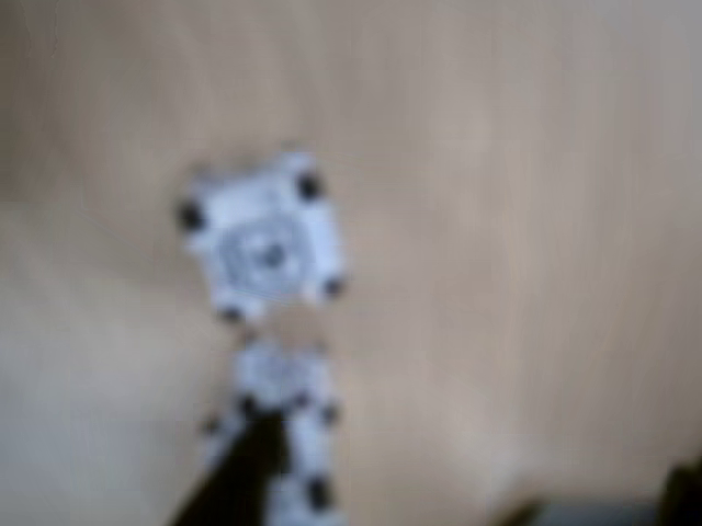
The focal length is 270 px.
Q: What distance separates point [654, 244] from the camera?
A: Close to 5.5 in.
